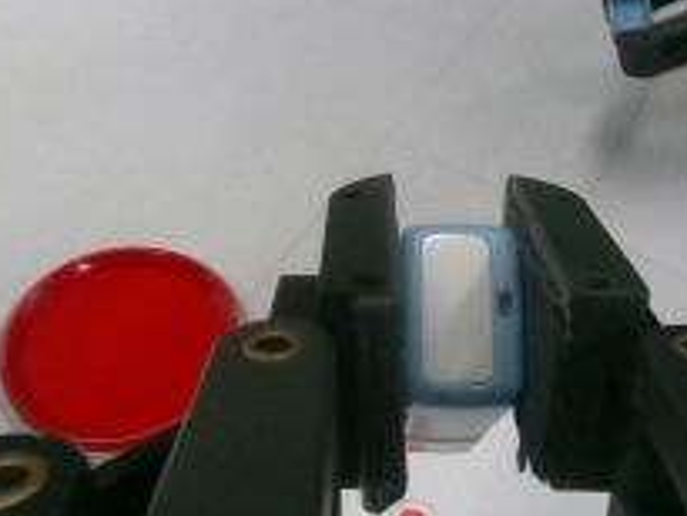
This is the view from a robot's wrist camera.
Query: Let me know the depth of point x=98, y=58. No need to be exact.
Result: 0.34 metres
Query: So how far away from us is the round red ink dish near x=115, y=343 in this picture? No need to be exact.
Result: 0.24 metres
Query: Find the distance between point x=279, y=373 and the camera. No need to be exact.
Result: 0.07 metres
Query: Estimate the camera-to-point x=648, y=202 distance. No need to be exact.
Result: 0.31 metres
